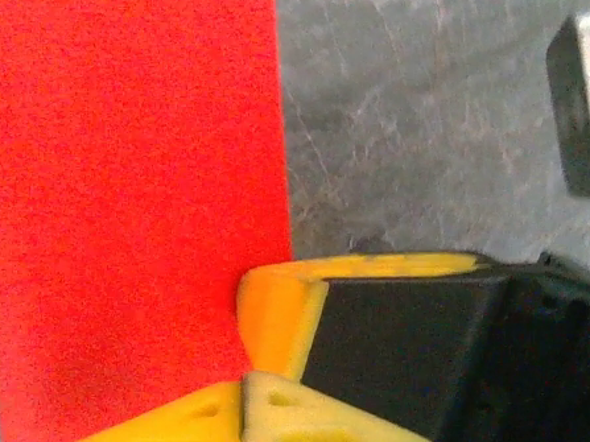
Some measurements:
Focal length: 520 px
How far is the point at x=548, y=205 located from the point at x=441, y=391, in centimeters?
15.7 cm
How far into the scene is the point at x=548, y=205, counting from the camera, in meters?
0.238 m
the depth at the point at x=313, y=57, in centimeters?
15.8 cm
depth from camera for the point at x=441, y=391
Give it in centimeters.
11.0 cm
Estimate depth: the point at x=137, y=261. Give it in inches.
5.1 in
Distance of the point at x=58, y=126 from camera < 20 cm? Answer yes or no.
yes
